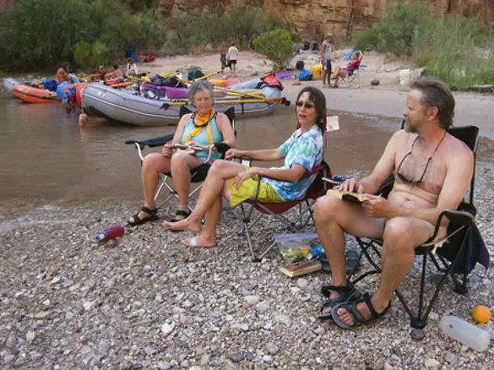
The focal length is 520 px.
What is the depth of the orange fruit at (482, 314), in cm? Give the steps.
Opposite edges: (472, 314), (491, 314)
Real span ≈ 9.9 cm
Apparent span = 491 - 472 = 19 px
Depth = focal length · real span / apparent span = 520 · 9.9 / 19 = 270.9 cm
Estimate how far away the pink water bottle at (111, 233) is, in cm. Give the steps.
Opposite edges: (94, 239), (125, 228)
Real span ≈ 23.9 cm
Apparent span = √((125 - 94)² + (239 - 228)²) = 33 px
Depth = focal length · real span / apparent span = 520 · 23.9 / 33 = 376.6 cm
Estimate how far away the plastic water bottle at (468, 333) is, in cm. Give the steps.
Opposite edges: (440, 320), (489, 344)
Real span ≈ 26.0 cm
Apparent span = √((489 - 440)² + (344 - 320)²) = 55 px
Depth = focal length · real span / apparent span = 520 · 26.0 / 55 = 245.8 cm
